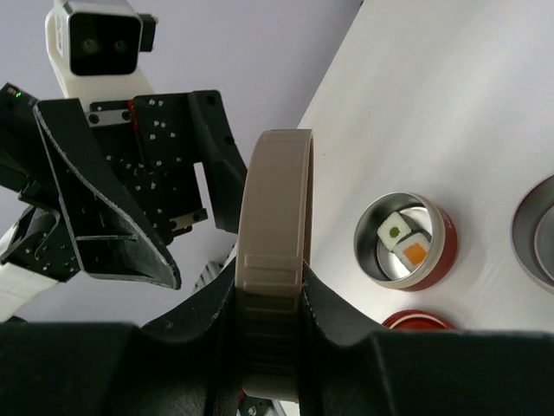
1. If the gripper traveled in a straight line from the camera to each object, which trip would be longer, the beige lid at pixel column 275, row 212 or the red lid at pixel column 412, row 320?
the red lid
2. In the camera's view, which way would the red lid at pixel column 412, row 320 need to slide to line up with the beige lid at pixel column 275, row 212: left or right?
left
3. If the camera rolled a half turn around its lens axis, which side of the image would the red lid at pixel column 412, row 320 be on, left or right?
left
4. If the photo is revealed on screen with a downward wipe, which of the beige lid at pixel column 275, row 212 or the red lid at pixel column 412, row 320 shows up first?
the beige lid
